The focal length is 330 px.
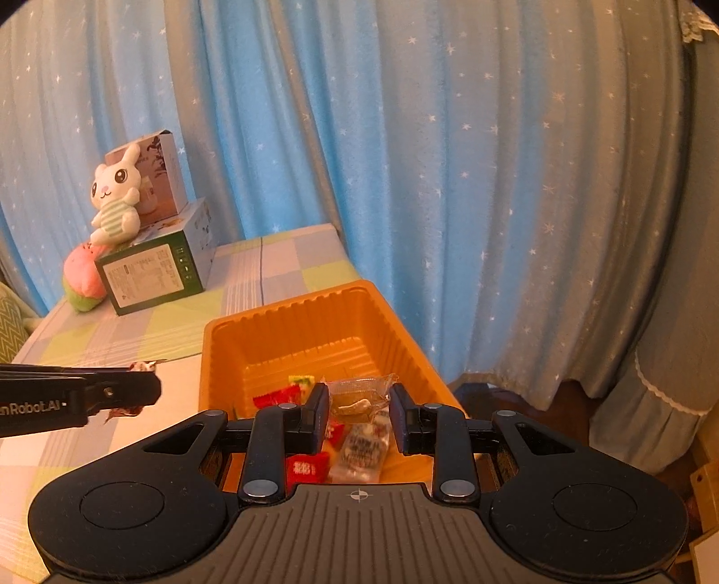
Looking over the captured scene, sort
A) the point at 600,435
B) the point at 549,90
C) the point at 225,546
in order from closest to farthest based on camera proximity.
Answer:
the point at 225,546 < the point at 549,90 < the point at 600,435

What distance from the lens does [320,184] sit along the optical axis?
29.19 inches

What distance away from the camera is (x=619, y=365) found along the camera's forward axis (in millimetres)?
967

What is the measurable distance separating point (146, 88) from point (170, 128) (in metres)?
0.151

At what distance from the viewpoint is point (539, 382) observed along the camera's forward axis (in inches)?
42.79

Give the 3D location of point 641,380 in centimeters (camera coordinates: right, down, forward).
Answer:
(86.9, 21.1, 74.2)

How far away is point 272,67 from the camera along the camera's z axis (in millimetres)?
632

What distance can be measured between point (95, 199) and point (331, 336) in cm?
54.0

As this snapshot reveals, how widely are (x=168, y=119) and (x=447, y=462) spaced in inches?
38.70

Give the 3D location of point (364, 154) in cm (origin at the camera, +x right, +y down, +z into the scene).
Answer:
(1.8, -38.2, 76.3)

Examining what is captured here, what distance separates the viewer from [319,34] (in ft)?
1.901

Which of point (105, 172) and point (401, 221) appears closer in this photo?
point (105, 172)

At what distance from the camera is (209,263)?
0.667 meters

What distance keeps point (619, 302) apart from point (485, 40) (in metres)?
0.911

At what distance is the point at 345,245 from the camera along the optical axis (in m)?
0.844

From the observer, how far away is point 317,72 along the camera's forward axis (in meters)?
0.635

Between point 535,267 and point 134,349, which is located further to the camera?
point 535,267

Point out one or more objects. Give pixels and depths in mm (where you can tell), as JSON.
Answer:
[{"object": "clear-wrapped brownish snack", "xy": [360, 398]}, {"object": "orange tray", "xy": [324, 324], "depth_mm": 426}]
